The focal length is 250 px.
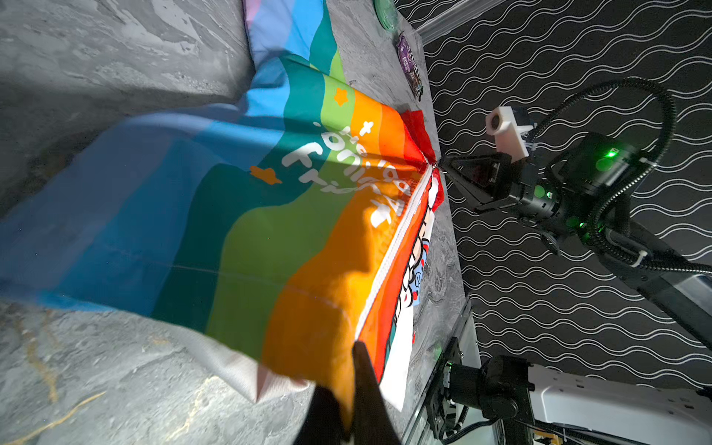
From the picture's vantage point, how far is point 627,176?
0.295m

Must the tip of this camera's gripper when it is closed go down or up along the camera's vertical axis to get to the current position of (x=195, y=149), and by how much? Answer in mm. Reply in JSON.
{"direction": "up", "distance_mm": 83}

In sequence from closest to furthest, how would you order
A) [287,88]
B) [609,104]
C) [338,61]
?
[287,88] → [338,61] → [609,104]

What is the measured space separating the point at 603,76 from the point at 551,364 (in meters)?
0.647

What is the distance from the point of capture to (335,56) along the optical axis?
0.310 m

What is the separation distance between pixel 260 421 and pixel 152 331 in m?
0.110

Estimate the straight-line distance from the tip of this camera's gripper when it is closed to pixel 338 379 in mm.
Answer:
30

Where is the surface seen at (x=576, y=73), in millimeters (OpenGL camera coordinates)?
(504, 286, -551)

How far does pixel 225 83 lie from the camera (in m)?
0.210

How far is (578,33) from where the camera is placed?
0.544 metres

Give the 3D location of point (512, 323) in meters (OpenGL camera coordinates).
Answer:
(0.445, -0.290, -0.682)

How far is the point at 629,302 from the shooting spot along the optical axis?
0.538 m

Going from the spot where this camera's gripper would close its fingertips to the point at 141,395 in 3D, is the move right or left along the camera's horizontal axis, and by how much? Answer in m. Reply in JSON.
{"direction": "left", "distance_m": 0.120}

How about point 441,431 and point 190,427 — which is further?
point 441,431

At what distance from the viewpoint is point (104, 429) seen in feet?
0.427

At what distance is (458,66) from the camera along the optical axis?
0.699m

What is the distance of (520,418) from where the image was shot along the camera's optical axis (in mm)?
399

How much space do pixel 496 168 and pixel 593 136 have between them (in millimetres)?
115

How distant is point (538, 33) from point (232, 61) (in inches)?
28.15

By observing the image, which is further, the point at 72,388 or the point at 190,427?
the point at 190,427

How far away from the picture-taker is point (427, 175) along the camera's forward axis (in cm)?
27.2

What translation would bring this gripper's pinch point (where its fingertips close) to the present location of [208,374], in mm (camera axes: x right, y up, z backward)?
(-97, -55, -76)

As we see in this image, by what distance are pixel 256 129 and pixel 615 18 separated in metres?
0.766

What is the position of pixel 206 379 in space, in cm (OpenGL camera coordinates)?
(-9.9, -10.8, -17.0)

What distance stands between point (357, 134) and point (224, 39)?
0.459 feet

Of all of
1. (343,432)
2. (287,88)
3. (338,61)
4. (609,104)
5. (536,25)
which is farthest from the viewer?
(536,25)

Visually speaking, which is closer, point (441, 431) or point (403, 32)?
point (441, 431)
